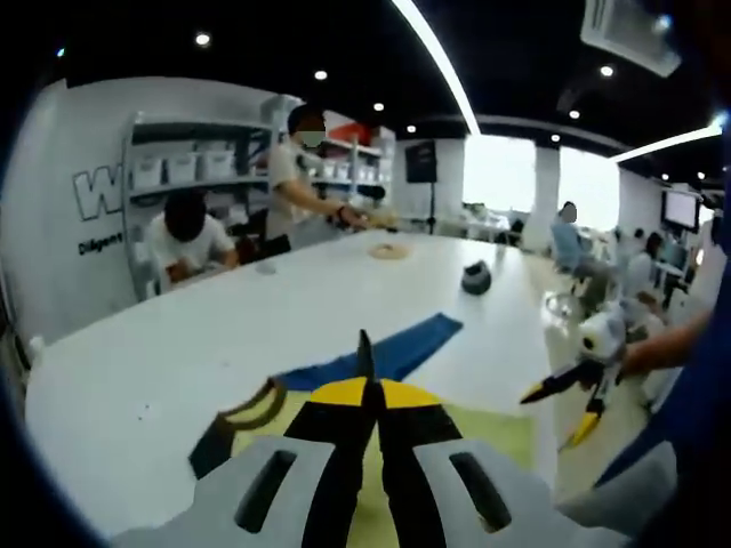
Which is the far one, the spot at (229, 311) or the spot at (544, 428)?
the spot at (229, 311)
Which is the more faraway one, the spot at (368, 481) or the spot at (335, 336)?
the spot at (335, 336)
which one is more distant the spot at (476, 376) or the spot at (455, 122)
the spot at (455, 122)
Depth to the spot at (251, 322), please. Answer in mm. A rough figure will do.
579 mm
